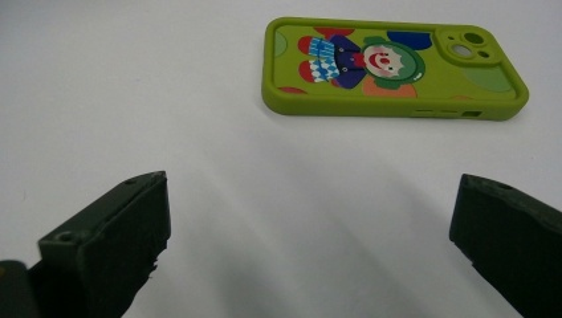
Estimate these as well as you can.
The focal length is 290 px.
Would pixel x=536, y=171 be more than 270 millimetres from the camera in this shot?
nope

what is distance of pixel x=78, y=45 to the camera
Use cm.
19.4 centimetres

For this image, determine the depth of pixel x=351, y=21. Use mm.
193 millimetres

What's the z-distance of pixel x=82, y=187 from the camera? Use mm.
138 millimetres

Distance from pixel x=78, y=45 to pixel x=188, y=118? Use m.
0.107 metres

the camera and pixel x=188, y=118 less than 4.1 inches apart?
nope

